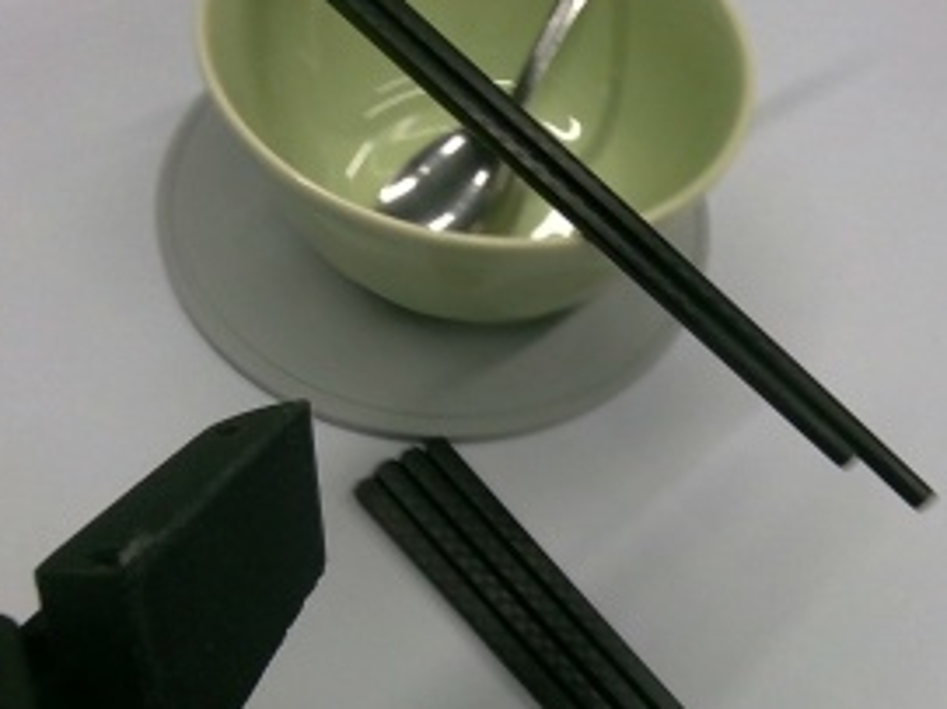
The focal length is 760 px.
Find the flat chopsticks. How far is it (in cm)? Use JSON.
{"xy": [543, 626], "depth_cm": 17.6}
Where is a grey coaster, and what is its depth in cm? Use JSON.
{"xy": [270, 344], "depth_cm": 19.5}
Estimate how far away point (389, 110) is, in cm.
21.9
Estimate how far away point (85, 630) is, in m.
0.059
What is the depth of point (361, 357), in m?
0.197
